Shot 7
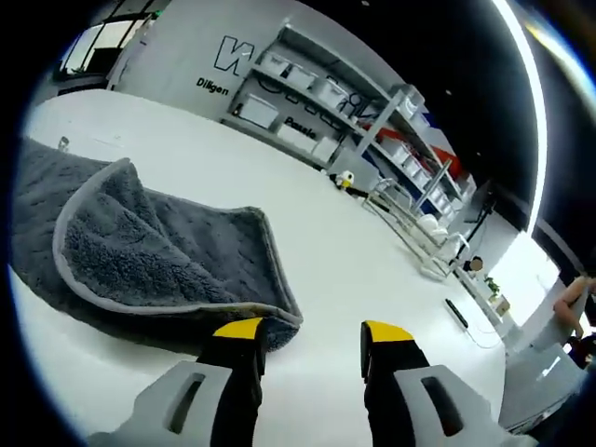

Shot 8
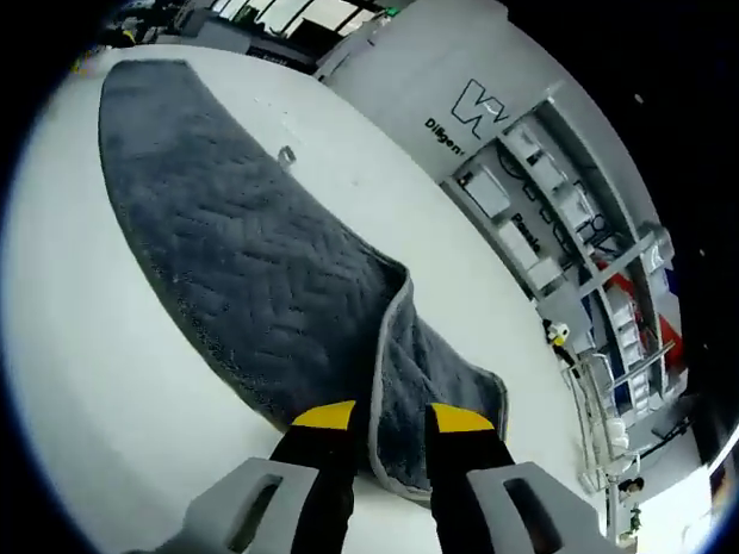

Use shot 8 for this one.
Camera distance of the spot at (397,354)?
approximately 5.8 inches
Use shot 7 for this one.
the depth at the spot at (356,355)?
approximately 6.3 inches
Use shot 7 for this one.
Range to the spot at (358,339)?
approximately 7.0 inches
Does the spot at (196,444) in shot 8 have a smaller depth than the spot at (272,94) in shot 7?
yes
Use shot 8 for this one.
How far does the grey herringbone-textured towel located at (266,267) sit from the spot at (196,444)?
approximately 4.6 inches
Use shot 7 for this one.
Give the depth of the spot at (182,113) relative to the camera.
approximately 21.6 inches
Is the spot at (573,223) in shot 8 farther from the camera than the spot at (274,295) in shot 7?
yes
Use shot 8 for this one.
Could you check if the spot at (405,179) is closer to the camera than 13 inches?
no
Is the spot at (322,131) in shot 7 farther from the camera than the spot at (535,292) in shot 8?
yes
